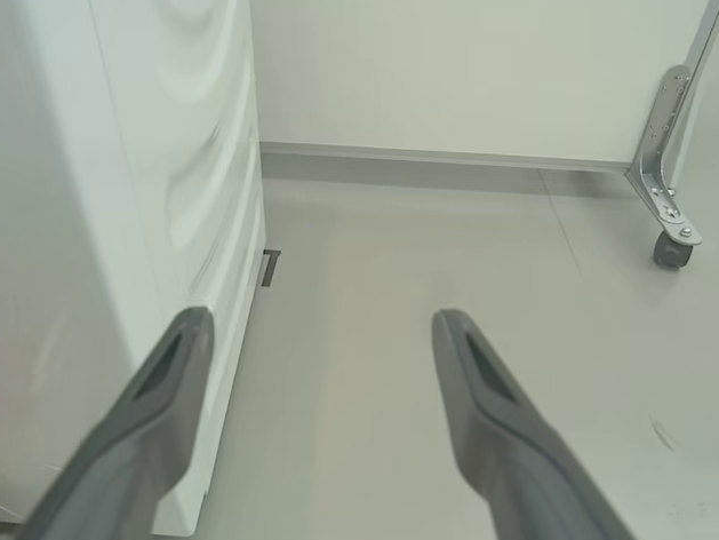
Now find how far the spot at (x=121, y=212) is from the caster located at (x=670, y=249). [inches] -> Close to 30.0 in.
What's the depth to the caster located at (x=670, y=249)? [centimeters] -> Roughly 81.2 cm from the viewpoint.
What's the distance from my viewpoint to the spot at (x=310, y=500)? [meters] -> 0.515 m.
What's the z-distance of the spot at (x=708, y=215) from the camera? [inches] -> About 37.2 in from the camera.
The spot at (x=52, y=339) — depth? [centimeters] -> Estimated at 29.3 cm.
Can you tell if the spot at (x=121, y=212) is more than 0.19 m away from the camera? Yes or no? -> yes
